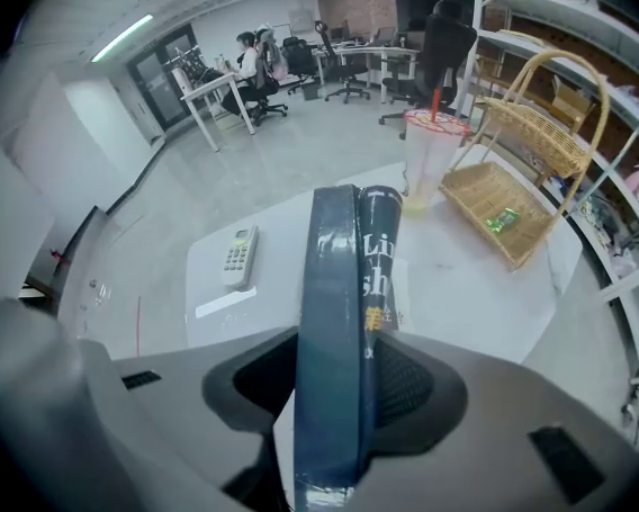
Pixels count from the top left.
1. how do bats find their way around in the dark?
Many bats use echolocation, making high-pitched calls and listening for the echoes.
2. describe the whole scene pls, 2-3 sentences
A gripper is holding a dark blue, box-like item above a white table that has a white remote, a plastic cup with a red straw and a two-tier wicker basket on it. Behind the table is an office area with desks, black chairs and someone sitting at a white desk. Metal shelves with assorted items stand along the right side.
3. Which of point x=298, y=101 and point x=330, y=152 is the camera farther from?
point x=298, y=101
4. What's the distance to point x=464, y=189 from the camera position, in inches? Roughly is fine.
11
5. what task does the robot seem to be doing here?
Picking up or placing a dark blue box-like item
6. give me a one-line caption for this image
A gripper holds a dark blue box-like item with white lettering over a white table in an office-like room.
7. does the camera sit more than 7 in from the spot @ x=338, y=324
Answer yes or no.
No
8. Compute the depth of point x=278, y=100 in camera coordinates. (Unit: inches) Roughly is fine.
97
